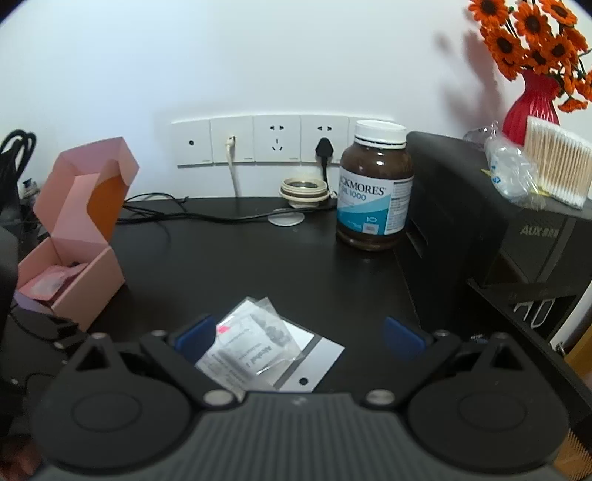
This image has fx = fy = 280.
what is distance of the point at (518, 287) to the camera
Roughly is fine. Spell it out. Twenty-three centimetres.
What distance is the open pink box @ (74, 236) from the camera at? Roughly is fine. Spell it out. Twenty-nine centimetres.
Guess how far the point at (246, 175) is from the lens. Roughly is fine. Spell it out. Fifty centimetres.
